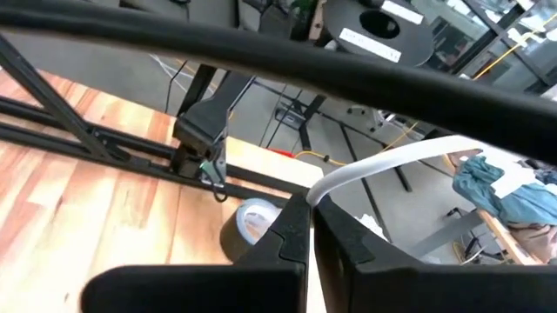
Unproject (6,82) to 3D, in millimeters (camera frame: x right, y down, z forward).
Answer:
(-486, -132, 488)

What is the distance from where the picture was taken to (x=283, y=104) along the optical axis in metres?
2.664

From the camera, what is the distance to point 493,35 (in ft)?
11.630

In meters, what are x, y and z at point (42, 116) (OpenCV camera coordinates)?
(-0.407, -0.068, 0.468)

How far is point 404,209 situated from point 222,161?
8.306ft

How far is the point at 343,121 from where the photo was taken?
3.364 metres

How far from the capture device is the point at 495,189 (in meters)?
1.479

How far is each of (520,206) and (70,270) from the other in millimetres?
1818

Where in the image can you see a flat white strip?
[390,160]

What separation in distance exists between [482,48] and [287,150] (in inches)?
126.18

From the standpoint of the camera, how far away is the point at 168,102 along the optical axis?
1833 millimetres

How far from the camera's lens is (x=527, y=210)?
1393 millimetres

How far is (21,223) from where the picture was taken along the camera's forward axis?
373 millimetres

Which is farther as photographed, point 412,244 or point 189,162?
point 412,244

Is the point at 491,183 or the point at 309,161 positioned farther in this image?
the point at 309,161

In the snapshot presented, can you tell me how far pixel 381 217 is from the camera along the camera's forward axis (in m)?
2.406

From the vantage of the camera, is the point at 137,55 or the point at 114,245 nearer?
the point at 114,245

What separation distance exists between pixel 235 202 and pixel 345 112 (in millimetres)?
3182
